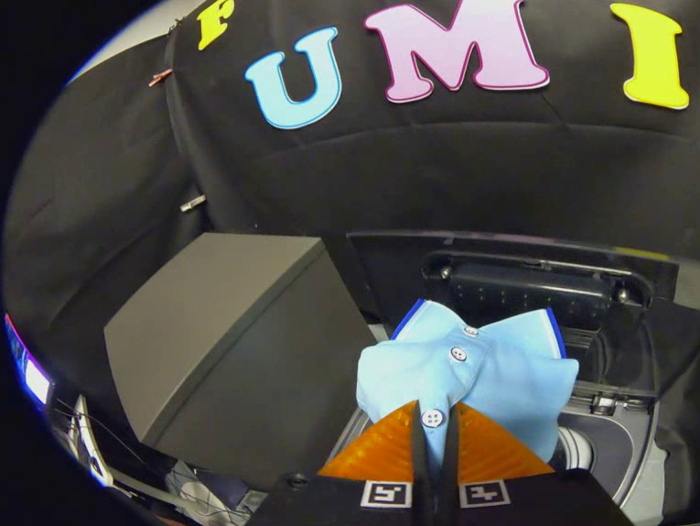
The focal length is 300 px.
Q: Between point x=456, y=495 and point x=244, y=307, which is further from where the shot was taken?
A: Point x=244, y=307.
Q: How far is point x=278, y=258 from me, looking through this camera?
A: 34.3 cm.
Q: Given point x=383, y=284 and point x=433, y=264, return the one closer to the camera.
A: Point x=433, y=264.
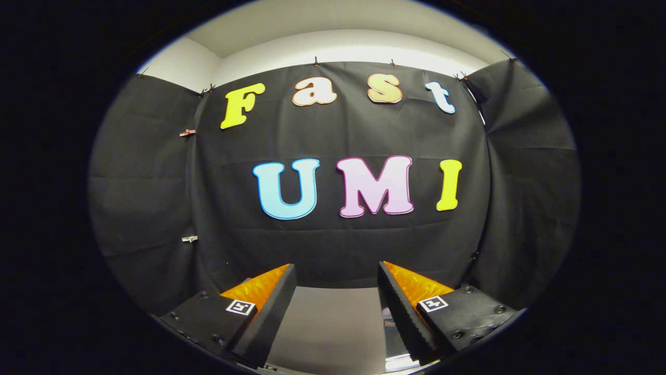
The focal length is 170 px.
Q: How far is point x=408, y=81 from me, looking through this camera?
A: 72.1 cm.
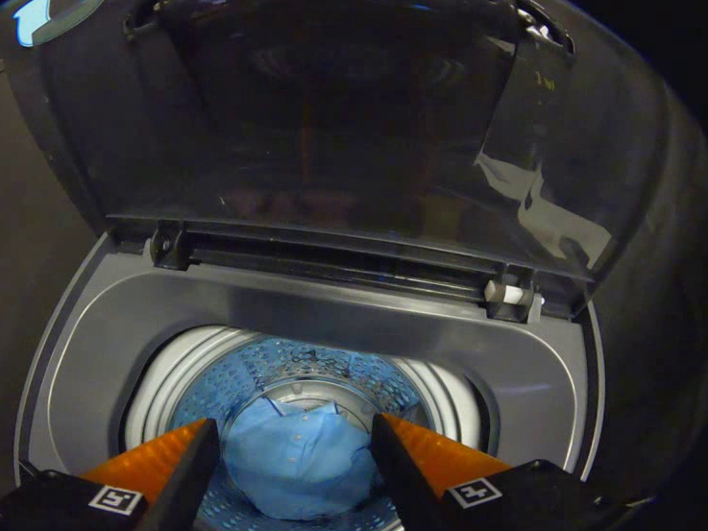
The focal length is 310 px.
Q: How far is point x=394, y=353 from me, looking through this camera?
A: 21.4 cm.
